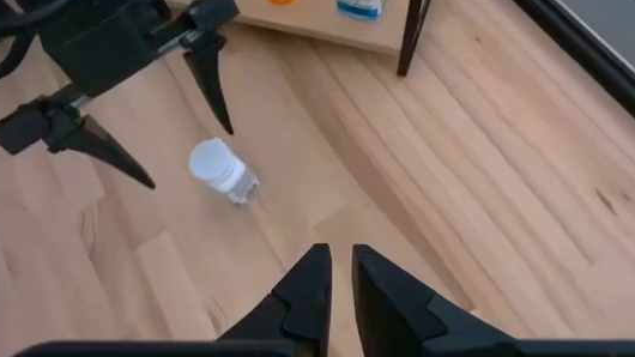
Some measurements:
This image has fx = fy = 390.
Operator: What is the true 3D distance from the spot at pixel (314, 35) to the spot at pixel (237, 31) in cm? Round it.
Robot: 12 cm
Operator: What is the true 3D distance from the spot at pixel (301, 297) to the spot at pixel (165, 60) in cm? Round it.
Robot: 50 cm
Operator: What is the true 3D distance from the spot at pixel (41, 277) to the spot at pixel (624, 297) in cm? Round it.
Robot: 60 cm
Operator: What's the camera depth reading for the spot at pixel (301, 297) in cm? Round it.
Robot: 7 cm
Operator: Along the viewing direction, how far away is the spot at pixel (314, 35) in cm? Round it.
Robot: 44 cm
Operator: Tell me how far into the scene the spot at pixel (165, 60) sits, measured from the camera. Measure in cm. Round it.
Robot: 50 cm
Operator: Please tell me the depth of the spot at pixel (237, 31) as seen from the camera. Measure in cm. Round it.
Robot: 50 cm
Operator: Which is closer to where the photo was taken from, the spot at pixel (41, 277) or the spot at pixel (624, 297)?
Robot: the spot at pixel (624, 297)
